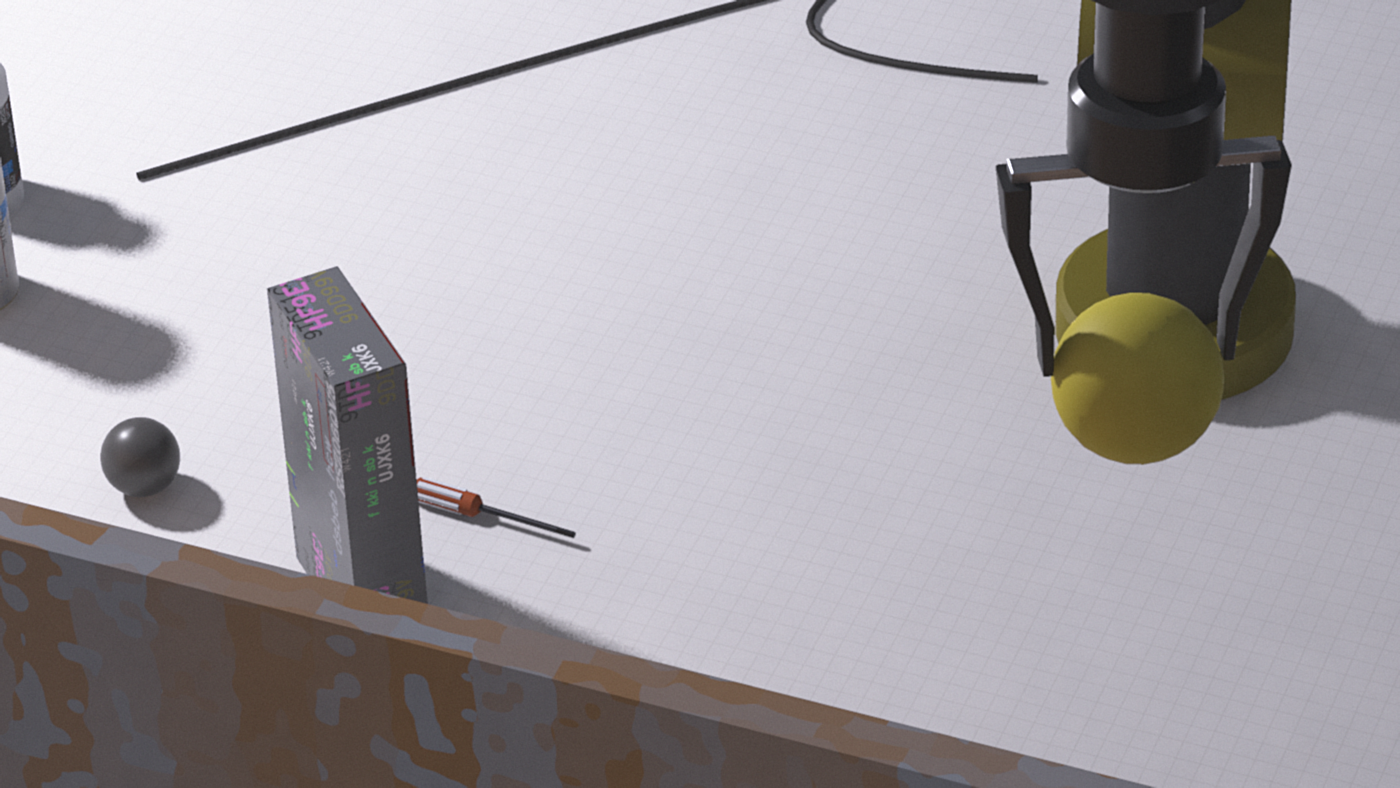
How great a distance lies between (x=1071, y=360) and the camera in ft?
7.09

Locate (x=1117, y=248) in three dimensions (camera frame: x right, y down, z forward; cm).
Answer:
(22.5, -7.8, 270.2)

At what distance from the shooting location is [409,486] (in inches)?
99.37

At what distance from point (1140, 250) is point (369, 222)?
0.46 meters

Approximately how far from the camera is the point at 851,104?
2.93 m

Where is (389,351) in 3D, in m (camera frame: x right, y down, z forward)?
(-0.154, -0.021, 2.482)

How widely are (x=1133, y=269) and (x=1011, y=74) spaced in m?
0.28

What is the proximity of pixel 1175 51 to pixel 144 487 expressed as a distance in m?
0.80

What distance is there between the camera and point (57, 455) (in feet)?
8.90

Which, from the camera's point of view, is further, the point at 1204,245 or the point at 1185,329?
the point at 1204,245

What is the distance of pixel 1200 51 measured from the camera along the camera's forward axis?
6.814ft

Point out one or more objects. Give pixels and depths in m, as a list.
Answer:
- box [346,438]: 2.486 m

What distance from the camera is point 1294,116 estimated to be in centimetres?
291.1

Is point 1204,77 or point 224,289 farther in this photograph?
point 224,289

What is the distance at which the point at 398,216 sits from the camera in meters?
2.87

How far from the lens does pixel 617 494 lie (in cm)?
267.3

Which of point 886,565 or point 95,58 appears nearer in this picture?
point 886,565

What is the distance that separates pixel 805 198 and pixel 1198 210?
29.0cm
